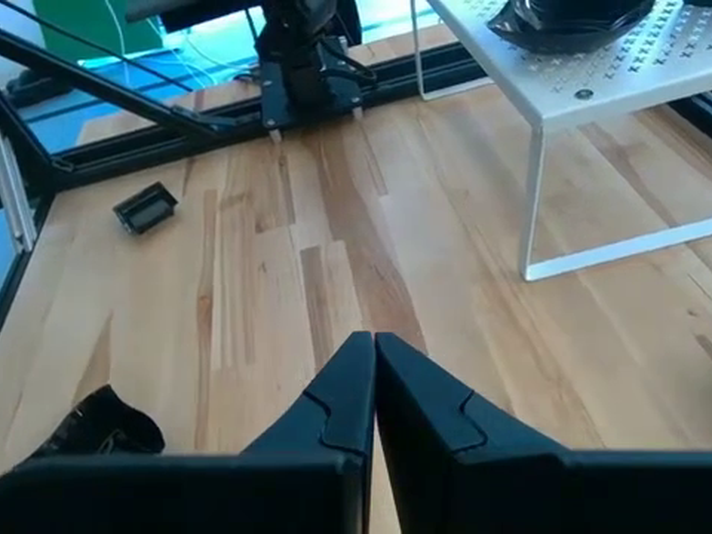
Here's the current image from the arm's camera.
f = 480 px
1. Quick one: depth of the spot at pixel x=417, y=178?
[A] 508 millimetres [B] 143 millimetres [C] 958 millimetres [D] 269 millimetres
A
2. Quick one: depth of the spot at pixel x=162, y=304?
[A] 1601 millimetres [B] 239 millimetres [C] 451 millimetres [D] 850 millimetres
C
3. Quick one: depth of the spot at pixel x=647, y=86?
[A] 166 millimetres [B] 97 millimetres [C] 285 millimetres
C
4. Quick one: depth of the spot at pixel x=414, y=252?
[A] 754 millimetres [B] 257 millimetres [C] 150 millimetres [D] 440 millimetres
D
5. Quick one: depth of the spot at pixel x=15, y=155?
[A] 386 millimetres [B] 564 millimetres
B
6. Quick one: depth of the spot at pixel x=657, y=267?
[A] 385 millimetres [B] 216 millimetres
A
